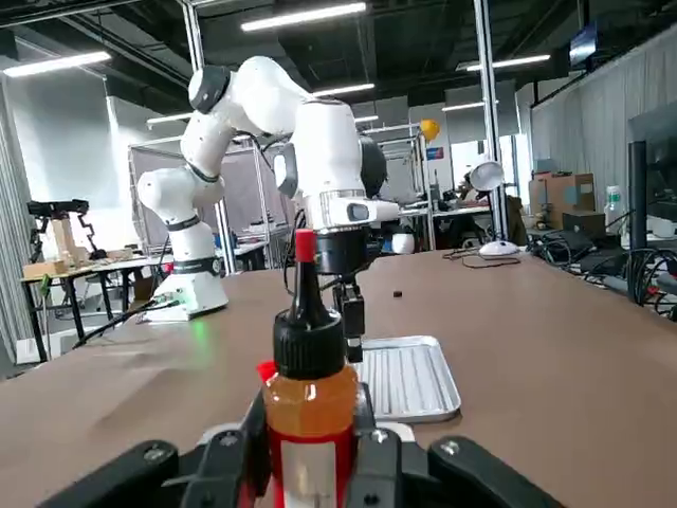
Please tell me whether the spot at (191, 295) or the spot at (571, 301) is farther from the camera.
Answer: The spot at (191, 295), I'd say.
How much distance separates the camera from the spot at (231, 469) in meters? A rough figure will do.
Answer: It's about 0.10 metres away.
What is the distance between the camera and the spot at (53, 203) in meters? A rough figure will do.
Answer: Maybe 3.16 metres.
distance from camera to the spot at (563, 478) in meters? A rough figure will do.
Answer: Its depth is about 0.35 metres.
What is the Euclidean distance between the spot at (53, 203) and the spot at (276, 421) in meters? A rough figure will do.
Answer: Around 3.79 metres.
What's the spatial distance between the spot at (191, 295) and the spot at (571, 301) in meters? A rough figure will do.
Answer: approx 0.90 metres
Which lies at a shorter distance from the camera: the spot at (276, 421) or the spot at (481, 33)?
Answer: That would be the spot at (276, 421).
